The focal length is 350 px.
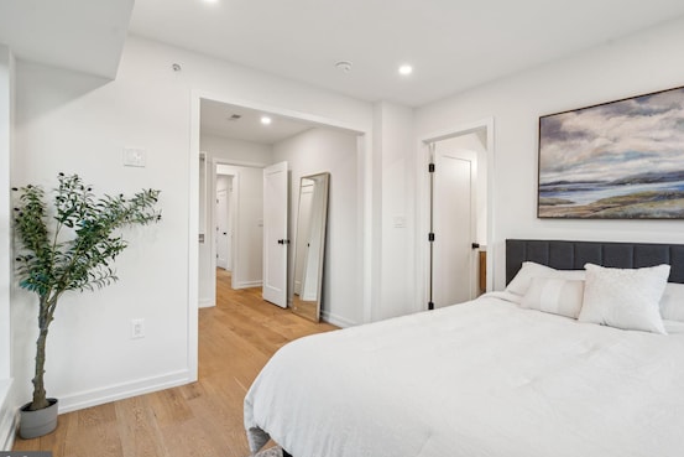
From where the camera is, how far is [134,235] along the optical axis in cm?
254

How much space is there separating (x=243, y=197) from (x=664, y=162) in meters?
5.89

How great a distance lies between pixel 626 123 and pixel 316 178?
3433 mm

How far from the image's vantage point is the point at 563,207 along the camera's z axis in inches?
103

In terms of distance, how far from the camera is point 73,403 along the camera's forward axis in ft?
7.82

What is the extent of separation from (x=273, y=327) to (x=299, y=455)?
9.77ft

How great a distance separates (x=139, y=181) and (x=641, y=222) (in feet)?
11.3

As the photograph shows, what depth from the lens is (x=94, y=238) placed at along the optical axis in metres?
2.22

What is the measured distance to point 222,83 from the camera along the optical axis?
2.84 m

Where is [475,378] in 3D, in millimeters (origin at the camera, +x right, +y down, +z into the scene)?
(470, 521, 1228)

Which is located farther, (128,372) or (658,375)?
(128,372)

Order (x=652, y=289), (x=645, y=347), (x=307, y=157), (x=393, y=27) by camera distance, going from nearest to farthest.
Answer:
(x=645, y=347)
(x=652, y=289)
(x=393, y=27)
(x=307, y=157)

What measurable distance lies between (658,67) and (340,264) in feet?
11.2

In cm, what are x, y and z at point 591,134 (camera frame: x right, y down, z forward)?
(181, -68, 243)

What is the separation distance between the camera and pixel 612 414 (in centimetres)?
98

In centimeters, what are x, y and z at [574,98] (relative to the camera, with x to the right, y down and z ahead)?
(177, -99, 255)

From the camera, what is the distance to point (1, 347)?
206 cm

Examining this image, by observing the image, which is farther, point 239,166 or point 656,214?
point 239,166

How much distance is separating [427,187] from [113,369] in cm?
315

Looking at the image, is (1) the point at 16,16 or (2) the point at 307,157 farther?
(2) the point at 307,157

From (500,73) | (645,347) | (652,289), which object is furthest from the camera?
(500,73)

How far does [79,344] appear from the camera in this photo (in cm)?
240

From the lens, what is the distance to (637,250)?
2.19 meters
